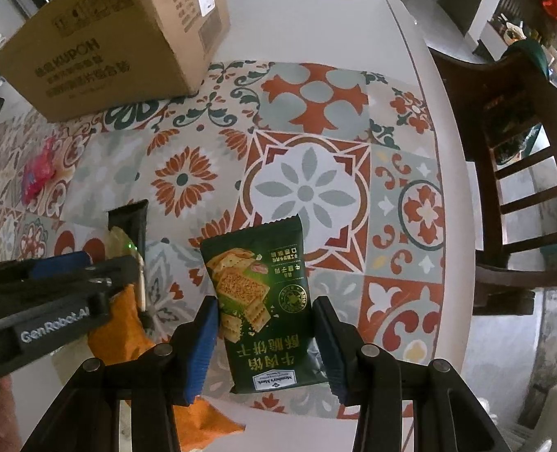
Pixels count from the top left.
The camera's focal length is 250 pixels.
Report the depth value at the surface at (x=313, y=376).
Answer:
About 10.4 centimeters from the camera.
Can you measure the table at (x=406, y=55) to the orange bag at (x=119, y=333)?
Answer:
roughly 36.1 centimeters
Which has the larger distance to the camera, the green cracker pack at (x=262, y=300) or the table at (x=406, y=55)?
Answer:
The table, by depth.
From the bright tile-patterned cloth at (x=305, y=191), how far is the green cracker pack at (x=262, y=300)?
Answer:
Somewhere around 8.6 centimeters.
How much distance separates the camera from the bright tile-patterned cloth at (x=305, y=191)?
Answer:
16.9 centimeters.
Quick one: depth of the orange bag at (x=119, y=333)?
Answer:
Maybe 11.4 centimeters.
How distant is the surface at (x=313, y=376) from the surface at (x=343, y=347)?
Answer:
~4.1 centimeters
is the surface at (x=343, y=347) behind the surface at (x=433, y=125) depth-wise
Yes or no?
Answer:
no
